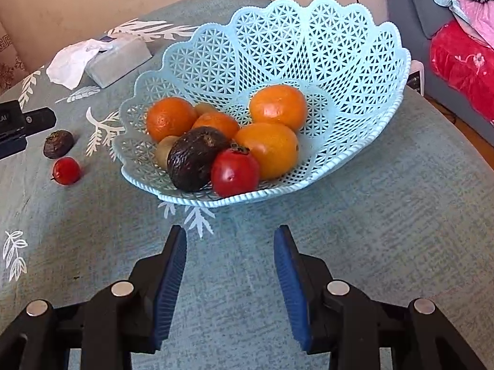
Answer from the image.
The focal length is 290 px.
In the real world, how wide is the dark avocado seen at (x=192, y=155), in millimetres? Close to 25 mm.
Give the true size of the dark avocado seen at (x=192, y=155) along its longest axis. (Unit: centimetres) About 4.0 cm, I think.
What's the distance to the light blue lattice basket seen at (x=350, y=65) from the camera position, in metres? The depth is 0.209 m.
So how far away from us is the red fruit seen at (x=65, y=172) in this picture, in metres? The camera is 0.249 m from the red fruit seen at (x=65, y=172).
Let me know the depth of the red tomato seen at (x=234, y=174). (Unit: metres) The red tomato seen at (x=234, y=174) sits about 0.152 m away.
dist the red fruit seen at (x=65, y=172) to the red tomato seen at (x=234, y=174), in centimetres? Roughly 18.5 cm in a straight line.
